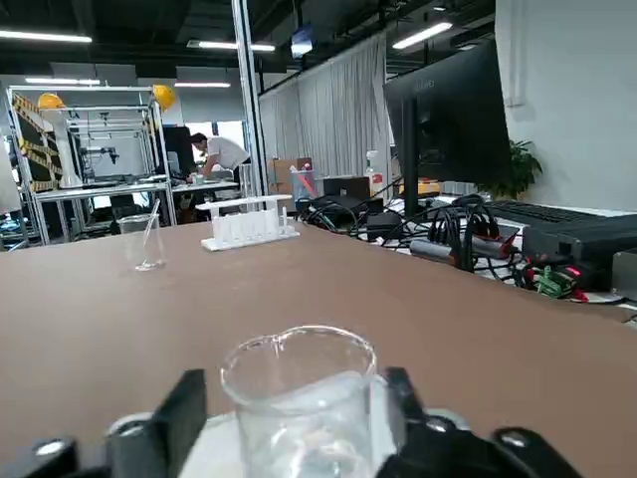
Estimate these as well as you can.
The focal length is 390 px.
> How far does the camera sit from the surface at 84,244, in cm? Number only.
106.6
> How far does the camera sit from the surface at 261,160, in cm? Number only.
131.0
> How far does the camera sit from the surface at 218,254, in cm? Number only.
80.9
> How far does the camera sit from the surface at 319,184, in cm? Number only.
127.9
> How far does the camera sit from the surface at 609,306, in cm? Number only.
40.3
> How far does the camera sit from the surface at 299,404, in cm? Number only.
13.6
